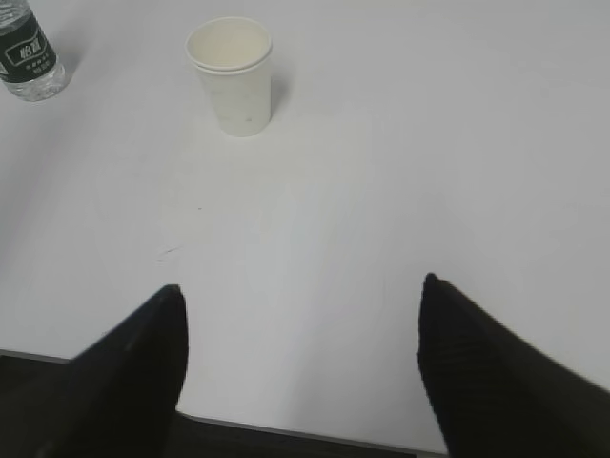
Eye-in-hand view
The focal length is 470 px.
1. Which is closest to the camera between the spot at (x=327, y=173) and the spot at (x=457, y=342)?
the spot at (x=457, y=342)
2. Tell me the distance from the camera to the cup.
38.4 centimeters
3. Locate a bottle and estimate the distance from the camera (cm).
(x=30, y=56), 46.1 centimeters
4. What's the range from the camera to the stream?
not in frame
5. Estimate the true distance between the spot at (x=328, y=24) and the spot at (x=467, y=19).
16.4 centimeters
